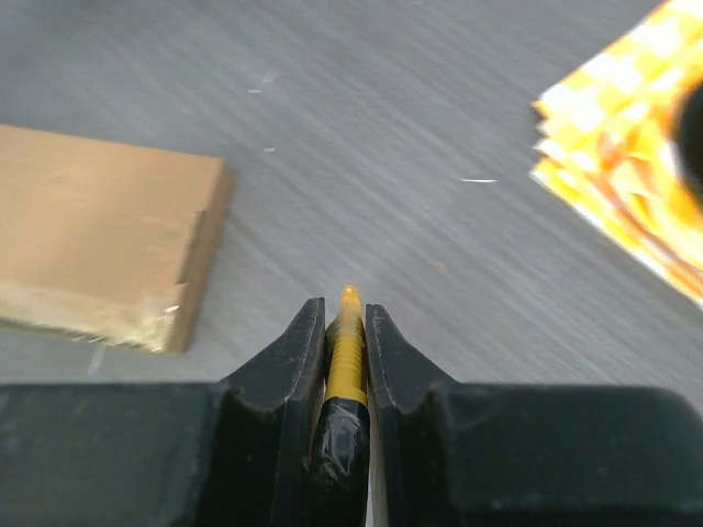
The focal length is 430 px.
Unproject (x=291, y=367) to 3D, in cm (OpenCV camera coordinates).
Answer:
(-1.3, 2.2, 8.9)

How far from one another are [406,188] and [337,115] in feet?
0.266

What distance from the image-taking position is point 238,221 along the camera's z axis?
0.311 meters

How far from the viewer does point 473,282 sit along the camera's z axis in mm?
298

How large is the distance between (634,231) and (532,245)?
0.073 metres

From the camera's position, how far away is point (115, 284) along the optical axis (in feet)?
0.865

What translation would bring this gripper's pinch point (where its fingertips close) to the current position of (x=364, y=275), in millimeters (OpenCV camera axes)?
(10, -10, 150)

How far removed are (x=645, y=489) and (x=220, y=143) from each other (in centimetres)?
34.1

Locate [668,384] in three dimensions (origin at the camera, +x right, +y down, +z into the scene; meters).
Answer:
(0.207, 0.080, 0.279)

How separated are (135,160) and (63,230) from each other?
0.210 feet

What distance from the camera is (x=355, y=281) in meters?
0.298

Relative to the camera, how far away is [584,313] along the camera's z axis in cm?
29.2

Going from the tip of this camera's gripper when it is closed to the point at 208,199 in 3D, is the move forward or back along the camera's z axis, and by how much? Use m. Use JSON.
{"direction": "forward", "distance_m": 0.131}

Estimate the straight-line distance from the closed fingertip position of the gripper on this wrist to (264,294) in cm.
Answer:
15.7

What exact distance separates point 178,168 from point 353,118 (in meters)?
0.136

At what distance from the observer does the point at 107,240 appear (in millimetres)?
272

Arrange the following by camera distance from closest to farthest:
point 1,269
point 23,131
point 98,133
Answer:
point 1,269 → point 23,131 → point 98,133

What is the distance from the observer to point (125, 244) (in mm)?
271

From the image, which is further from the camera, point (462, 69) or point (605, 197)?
point (462, 69)

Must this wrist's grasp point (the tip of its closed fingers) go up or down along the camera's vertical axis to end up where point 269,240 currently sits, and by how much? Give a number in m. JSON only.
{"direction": "up", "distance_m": 0.034}

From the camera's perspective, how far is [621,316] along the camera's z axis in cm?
29.2

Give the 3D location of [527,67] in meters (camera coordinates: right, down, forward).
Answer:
(0.143, -0.160, 0.349)

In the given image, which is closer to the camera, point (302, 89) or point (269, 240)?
point (269, 240)

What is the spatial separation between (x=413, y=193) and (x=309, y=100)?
11.3 centimetres

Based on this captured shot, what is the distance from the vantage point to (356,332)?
123 millimetres

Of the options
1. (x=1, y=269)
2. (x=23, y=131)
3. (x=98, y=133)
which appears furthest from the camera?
(x=98, y=133)
